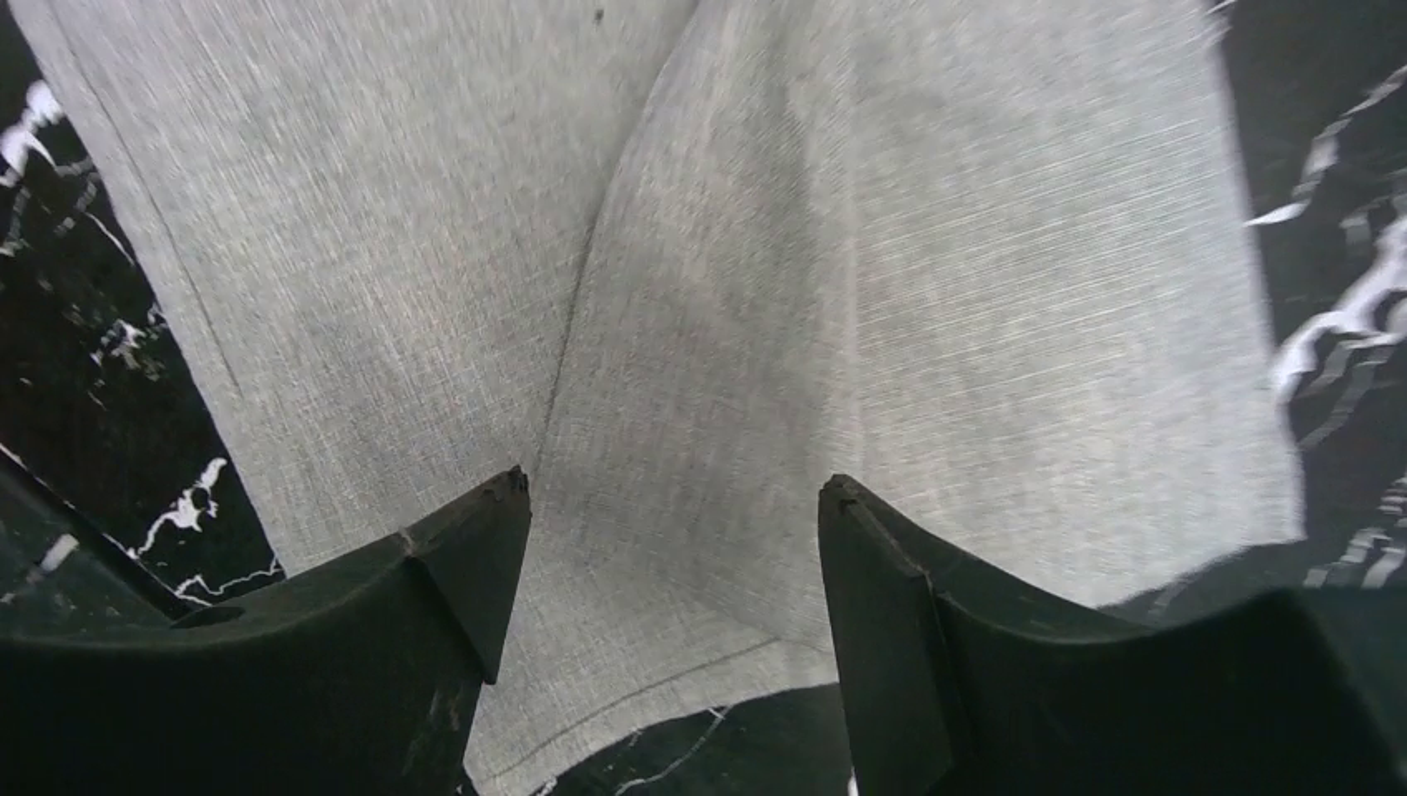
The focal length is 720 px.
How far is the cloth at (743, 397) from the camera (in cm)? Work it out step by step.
Actual size ≈ 30.2 cm
Edge pixels: (206, 397), (1270, 397)
Apparent size = 1270 - 206 = 1064 px
Depth = focal length · actual size / apparent size = 720 · 30.2 / 1064 = 20.4 cm
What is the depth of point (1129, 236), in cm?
19.3
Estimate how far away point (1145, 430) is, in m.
0.202
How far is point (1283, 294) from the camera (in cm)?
19.5
